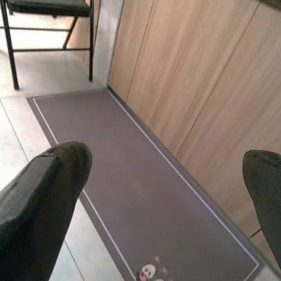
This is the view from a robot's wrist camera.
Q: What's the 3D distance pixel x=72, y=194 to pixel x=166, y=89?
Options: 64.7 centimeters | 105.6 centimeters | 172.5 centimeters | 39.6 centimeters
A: 105.6 centimeters
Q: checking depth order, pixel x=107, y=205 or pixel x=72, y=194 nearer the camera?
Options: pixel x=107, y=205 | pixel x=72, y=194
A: pixel x=72, y=194
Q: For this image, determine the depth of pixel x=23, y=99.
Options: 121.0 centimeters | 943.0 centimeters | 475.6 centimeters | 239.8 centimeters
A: 121.0 centimeters
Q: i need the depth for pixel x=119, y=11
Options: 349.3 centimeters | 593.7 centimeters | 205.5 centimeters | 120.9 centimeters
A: 120.9 centimeters
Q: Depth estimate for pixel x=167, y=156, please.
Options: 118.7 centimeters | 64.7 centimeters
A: 118.7 centimeters
